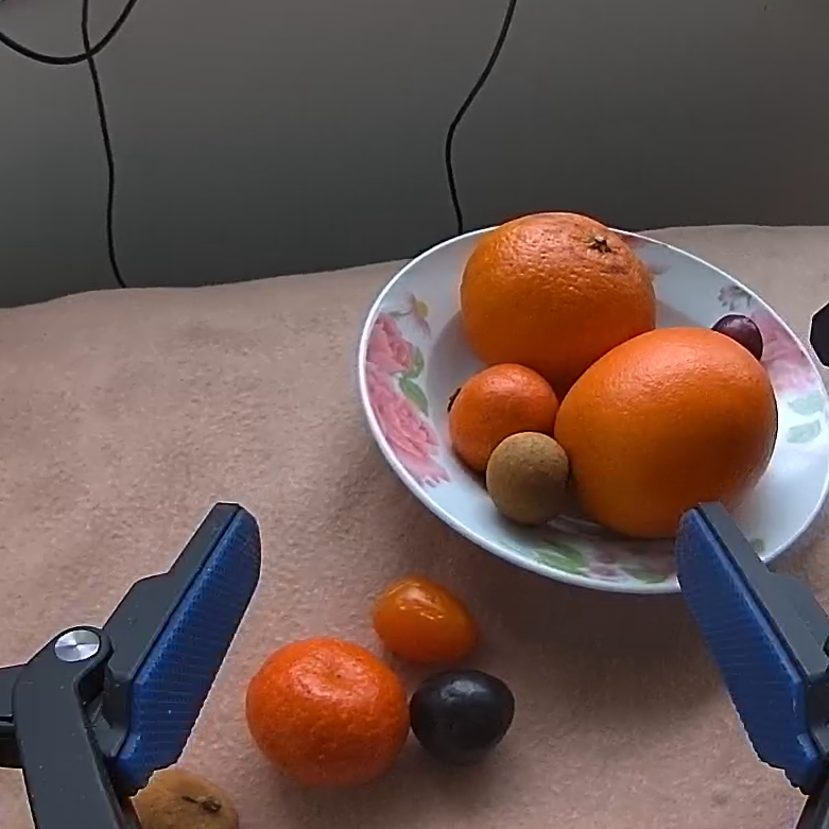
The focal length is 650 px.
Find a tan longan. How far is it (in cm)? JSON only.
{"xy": [530, 477], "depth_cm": 17.7}
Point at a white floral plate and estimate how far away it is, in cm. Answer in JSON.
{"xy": [392, 376], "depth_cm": 22.1}
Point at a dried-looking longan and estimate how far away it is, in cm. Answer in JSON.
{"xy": [187, 813], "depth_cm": 11.3}
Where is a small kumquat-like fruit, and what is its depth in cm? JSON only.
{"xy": [424, 620], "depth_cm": 16.4}
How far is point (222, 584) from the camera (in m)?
0.095
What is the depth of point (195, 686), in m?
0.078
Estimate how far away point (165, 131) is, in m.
0.354
